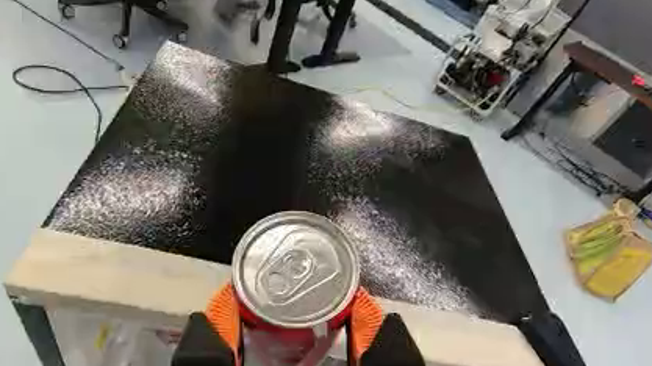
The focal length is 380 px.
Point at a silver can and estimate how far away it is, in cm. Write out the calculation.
Location: (297, 269)
Edges: (235, 292), (355, 292)
Apparent span = 355 − 235 = 120 px
Actual span ≈ 5.5 cm
Depth = focal length × actual span / apparent span = 380 × 5.5 / 120 = 17.4 cm
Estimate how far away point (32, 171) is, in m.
1.246
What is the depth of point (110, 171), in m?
0.323
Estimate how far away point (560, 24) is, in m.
2.519
